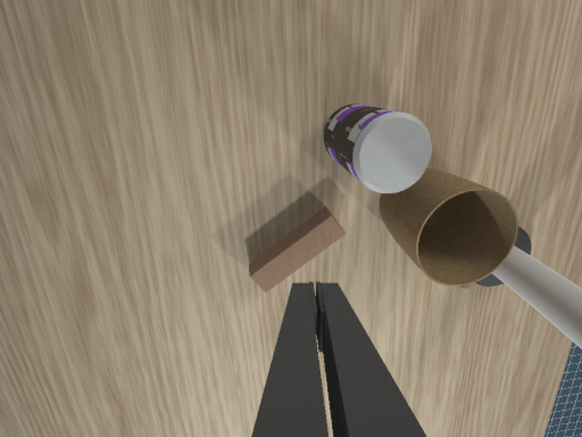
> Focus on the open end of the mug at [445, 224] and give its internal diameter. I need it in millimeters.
96 mm
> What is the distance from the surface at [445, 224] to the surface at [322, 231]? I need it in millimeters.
156 mm
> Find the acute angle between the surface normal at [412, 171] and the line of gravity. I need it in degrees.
1°
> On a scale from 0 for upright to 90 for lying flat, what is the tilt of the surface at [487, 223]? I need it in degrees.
1°
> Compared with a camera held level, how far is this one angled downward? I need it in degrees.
68°
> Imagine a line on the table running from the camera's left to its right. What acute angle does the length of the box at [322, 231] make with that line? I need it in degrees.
37°
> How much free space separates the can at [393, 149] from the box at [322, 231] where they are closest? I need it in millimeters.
54 mm
